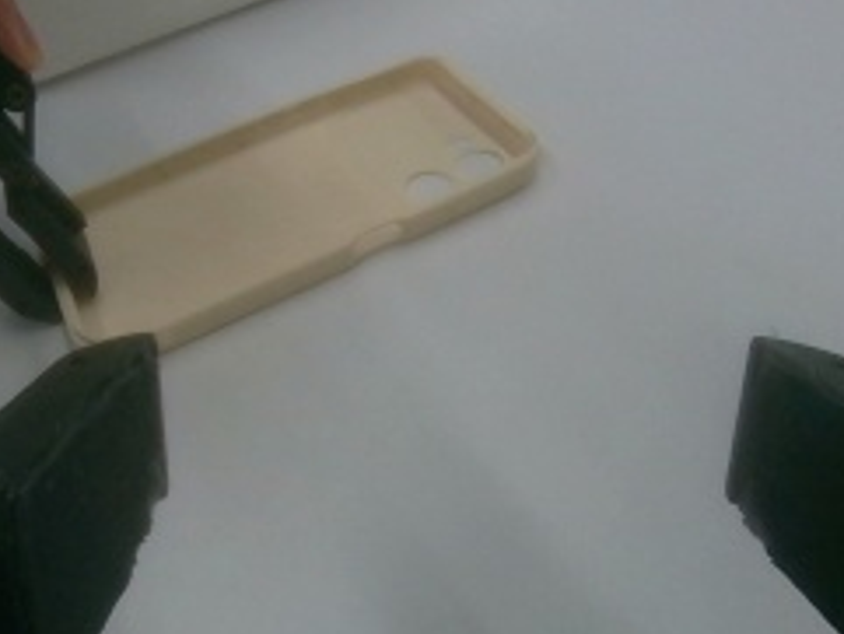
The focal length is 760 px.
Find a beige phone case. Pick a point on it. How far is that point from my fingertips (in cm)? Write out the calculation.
Where the fingertips would meet: pixel (437, 369), depth: about 11.2 cm
Beige phone case: pixel (260, 211), depth: about 26.9 cm
Forward = object depth - fingertip depth = 26.9 - 11.2 = 15.7 cm
Right of the fingertips: about -5.0 cm
Down from the fingertips: about -4.7 cm
Straight-line distance = sqrt(forward^2 + right^2 + down^2) = sqrt(15.7^2 + (-5.0)^2 + (-4.7)^2) = 17.1 cm
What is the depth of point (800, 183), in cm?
25.6
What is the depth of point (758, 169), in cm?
26.2
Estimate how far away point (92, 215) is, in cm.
27.7
